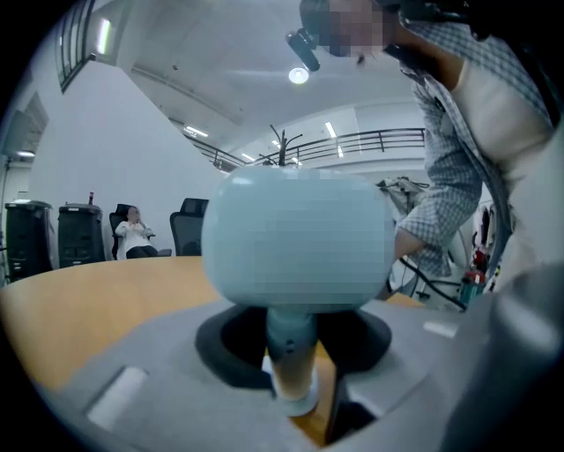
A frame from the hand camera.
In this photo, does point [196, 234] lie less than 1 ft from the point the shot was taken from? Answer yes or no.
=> no
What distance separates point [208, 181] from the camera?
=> around 7.7 ft
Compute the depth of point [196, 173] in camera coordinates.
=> around 6.8 ft
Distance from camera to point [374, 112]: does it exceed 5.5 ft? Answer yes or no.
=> yes
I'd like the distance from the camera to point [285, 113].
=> around 11.5 ft
